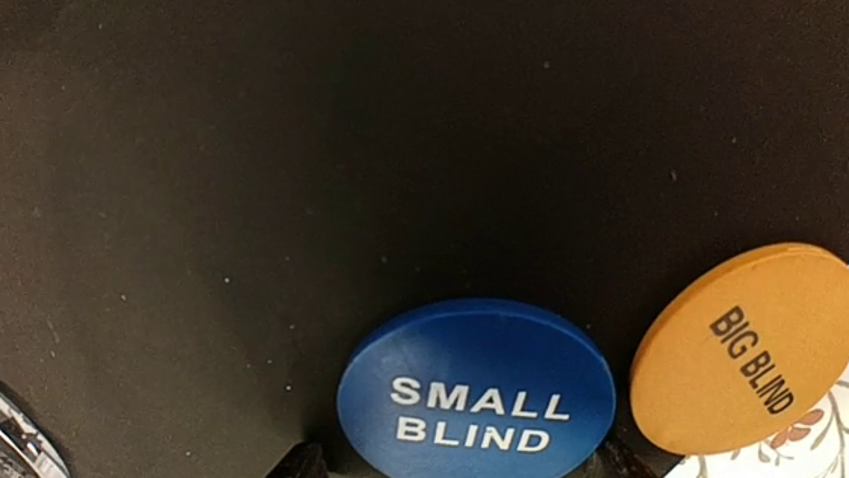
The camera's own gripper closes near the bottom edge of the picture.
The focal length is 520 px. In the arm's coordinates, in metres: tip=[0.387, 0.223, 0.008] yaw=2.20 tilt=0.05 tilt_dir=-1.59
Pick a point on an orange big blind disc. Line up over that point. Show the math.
Orange big blind disc: at (755, 341)
Where the gripper would land: (457, 467)
Gap right in the image ≈ 0.052 m
Gap up in the image ≈ 0.033 m
Image right, in the arm's axes = (cos(yaw), sin(yaw)) = (cos(2.20), sin(2.20)) = (-0.589, 0.808)
Image up, in the arm's axes = (-sin(yaw), cos(yaw)) = (-0.808, -0.589)
Move = gap right × image right + gap up × image up = 0.052 × (-0.589, 0.808) + 0.033 × (-0.808, -0.589) = (-0.057, 0.023) m
Goal = tip + move = (0.387, 0.223) + (-0.057, 0.023) = (0.330, 0.246) m
Length of the move = √((-0.057)² + 0.023²) = 0.061 m
Lined up before the move (within 0.02 m)? 0.061 ≥ 0.02, so no
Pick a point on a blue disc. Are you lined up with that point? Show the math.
Blue disc: at (472, 398)
Where the gripper would land: (457, 467)
Gap right in the image ≈ 0.003 m
Gap up in the image ≈ 0.025 m
Image right, in the arm's axes = (cos(yaw), sin(yaw)) = (cos(2.20), sin(2.20)) = (-0.589, 0.808)
Image up, in the arm's axes = (-sin(yaw), cos(yaw)) = (-0.808, -0.589)
Move = gap right × image right + gap up × image up = 0.003 × (-0.589, 0.808) + 0.025 × (-0.808, -0.589) = (-0.022, -0.012) m
Goal = tip + move = (0.387, 0.223) + (-0.022, -0.012) = (0.365, 0.211) m
Length of the move = √((-0.022)² + (-0.012)²) = 0.025 m
Lined up (within 0.02 m)? 0.025 ≥ 0.02, so no
